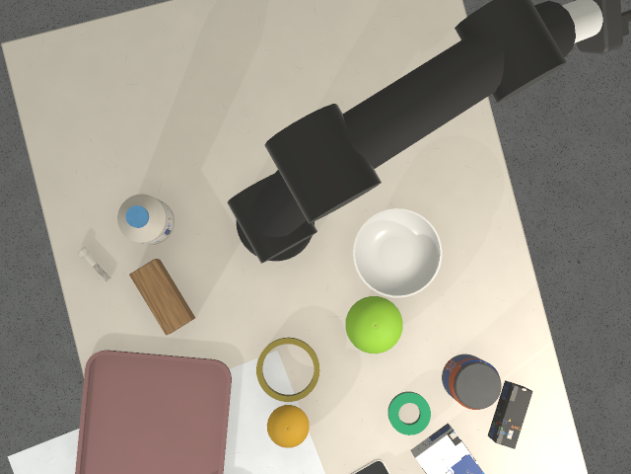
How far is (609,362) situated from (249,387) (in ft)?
3.312

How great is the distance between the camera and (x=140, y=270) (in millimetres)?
1601

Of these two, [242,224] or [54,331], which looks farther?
[54,331]

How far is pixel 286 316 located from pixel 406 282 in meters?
0.184

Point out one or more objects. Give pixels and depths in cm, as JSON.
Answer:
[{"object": "bowl", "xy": [397, 253], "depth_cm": 165.4}, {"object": "jar", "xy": [471, 381], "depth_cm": 151.5}]

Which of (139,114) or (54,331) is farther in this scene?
(54,331)

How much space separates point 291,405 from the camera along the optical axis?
5.314 ft

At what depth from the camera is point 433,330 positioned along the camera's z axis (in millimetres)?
1653

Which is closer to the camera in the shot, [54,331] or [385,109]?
[385,109]

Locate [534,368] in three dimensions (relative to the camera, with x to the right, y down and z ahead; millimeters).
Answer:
(324, 195, 1652)

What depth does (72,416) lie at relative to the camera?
92.60 inches

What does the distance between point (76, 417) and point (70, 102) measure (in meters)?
0.909

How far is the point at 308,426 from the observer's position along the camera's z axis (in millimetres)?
1610

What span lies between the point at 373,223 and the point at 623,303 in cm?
93.8

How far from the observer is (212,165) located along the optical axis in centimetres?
166.2

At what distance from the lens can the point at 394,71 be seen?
1.668 meters

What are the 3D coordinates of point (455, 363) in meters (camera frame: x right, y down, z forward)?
(0.198, 0.178, 1.571)

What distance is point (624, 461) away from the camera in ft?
7.711
